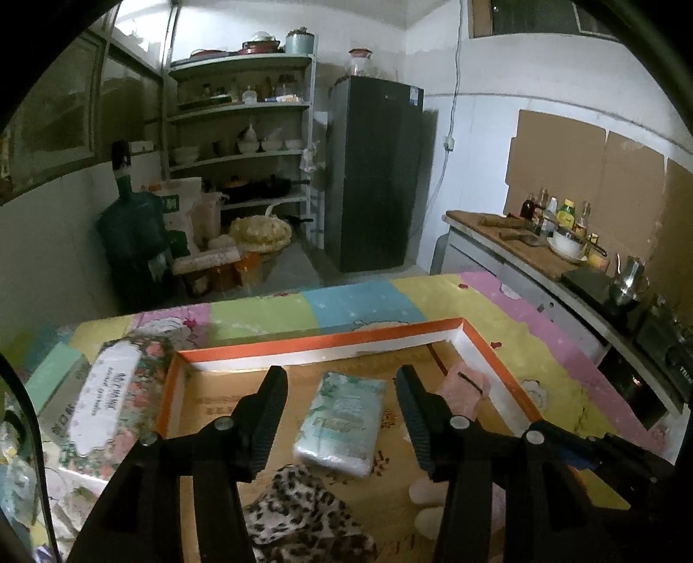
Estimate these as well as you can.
As seen in the photo, which lies farther from the camera: the green tissue pack located at x=341, y=422 or the spot at x=248, y=240? The spot at x=248, y=240.
Find the distance between the leopard-print cloth located at x=298, y=511 and the camera. 4.5 in.
Quick check: how far is the leopard-print cloth located at x=298, y=511 from the orange-rimmed cardboard tray located at x=328, y=342? 6.0 in.
